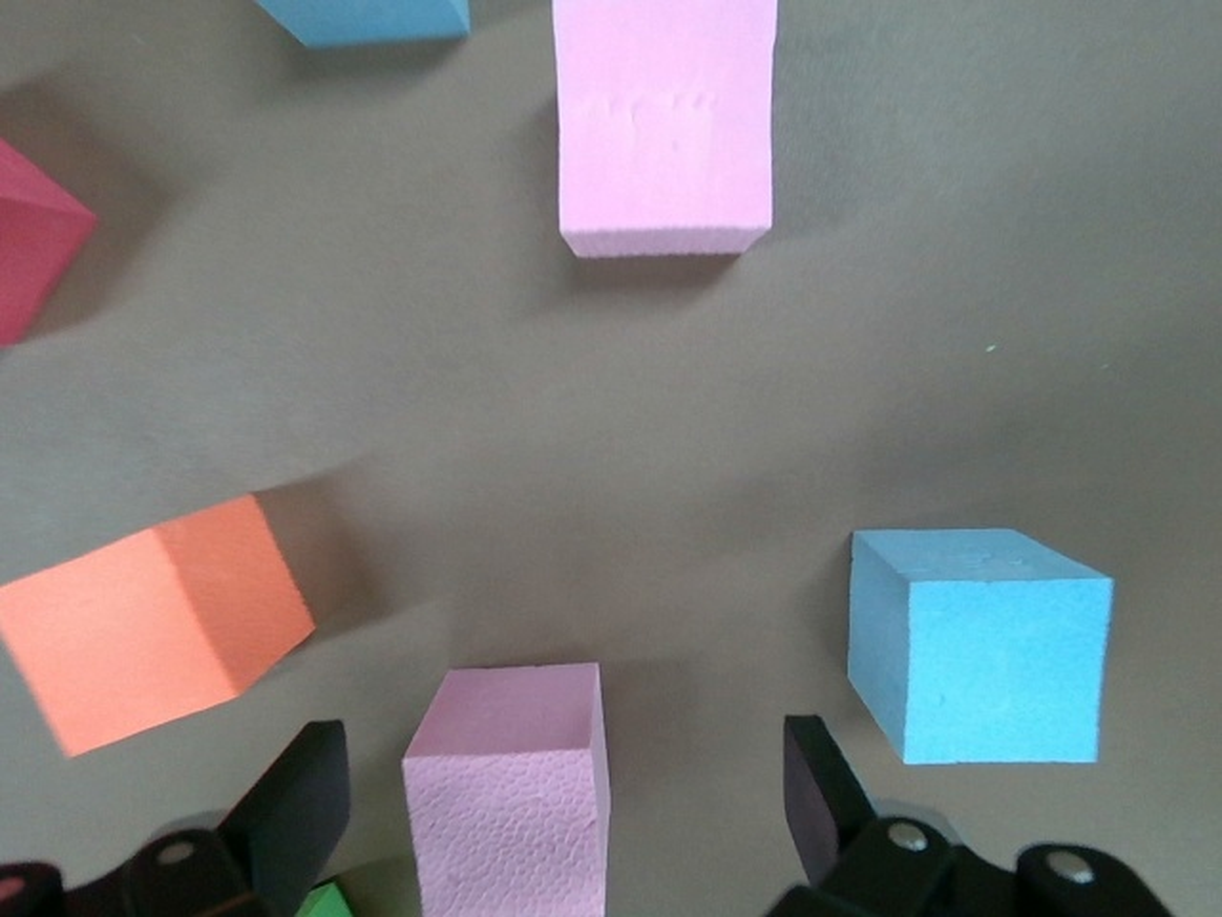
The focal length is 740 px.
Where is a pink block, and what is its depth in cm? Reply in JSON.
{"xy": [506, 784], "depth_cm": 23.1}
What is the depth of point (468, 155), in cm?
25.9
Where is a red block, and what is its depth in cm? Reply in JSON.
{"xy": [48, 224], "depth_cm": 25.0}
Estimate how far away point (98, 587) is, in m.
0.23
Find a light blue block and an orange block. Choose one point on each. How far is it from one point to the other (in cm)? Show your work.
Light blue block: pixel (978, 629), depth ≈ 22.1 cm
Orange block: pixel (146, 631), depth ≈ 22.8 cm
Difference across the image ≈ 25.5 cm
Depth difference = 22.8 - 22.1 = 0.7 cm
Total distance = √(difference across the image² + depth difference²) = √(25.5² + 0.7²) = 25.5 cm
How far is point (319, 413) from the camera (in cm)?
27.7
